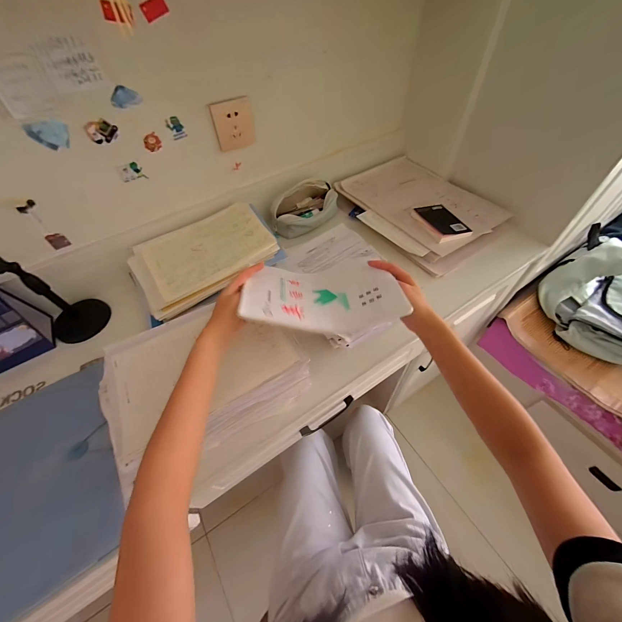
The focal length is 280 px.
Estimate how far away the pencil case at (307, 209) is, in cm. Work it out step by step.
Opposite edges: (273, 229), (334, 189)
True span ≈ 19.5 cm
Span in pixels = √((334 - 273)² + (229 - 189)²) = 73 px
Distance from the camera = focal length × true span / span in pixels = 280 × 19.5 / 73 = 74.8 cm
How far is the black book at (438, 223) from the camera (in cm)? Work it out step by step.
Opposite edges: (412, 210), (472, 233)
True span ≈ 15.6 cm
Span in pixels = √((472 - 412)² + (233 - 210)²) = 64 px
Distance from the camera = focal length × true span / span in pixels = 280 × 15.6 / 64 = 68.2 cm
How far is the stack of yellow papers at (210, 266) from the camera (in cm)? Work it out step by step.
Opposite edges: (140, 288), (267, 227)
True span ≈ 31.3 cm
Span in pixels = √((267 - 140)² + (288 - 227)²) = 141 px
Distance from the camera = focal length × true span / span in pixels = 280 × 31.3 / 141 = 62.2 cm
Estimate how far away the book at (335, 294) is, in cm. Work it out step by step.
Opposite edges: (237, 310), (409, 301)
True span ≈ 28.6 cm
Span in pixels = √((409 - 237)² + (310 - 301)²) = 172 px
Distance from the camera = focal length × true span / span in pixels = 280 × 28.6 / 172 = 46.6 cm
